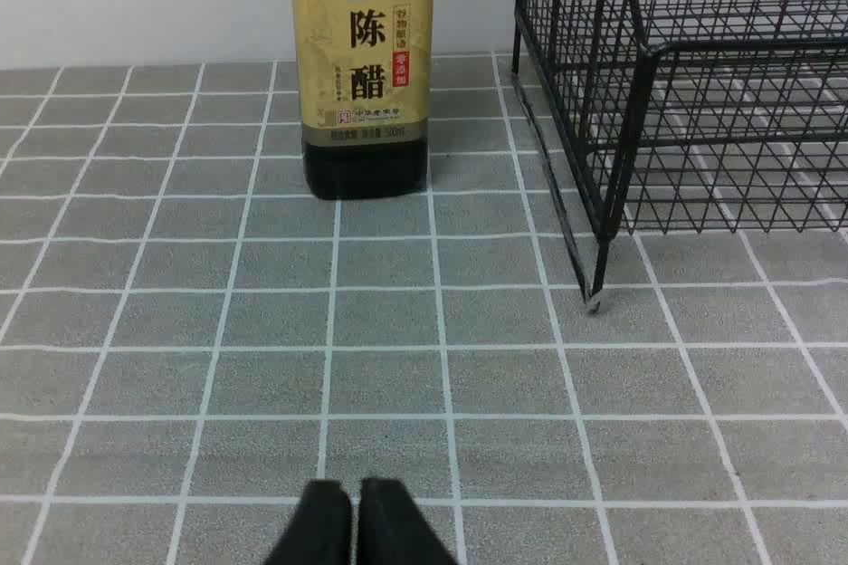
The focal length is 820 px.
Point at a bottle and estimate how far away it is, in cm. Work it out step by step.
Position in the image: (362, 37)
Edges: (300, 99), (428, 99)
Apparent size = 428 - 300 = 128 px
Real size ≈ 6.1 cm
Distance = focal length · real size / apparent size = 820 · 6.1 / 128 = 39.1 cm
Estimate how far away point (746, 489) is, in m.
0.283
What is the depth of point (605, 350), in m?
0.335
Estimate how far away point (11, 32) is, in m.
0.538
